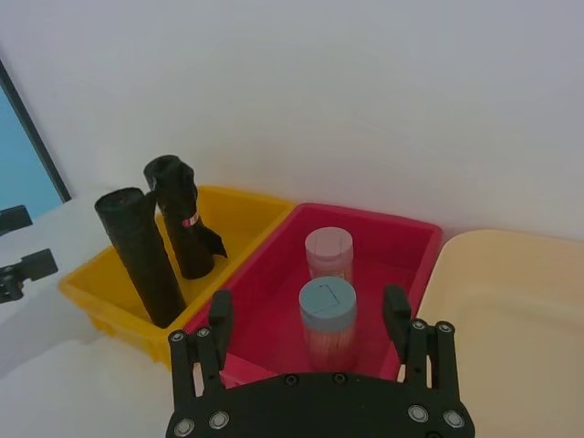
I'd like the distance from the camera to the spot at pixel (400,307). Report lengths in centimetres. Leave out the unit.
15.6
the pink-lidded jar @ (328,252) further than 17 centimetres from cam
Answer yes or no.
yes
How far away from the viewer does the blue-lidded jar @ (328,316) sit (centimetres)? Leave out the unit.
29.3
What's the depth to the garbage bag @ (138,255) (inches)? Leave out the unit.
13.8
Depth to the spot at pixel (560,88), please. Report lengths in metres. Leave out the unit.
0.287
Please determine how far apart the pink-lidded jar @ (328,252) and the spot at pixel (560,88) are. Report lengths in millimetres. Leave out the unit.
240
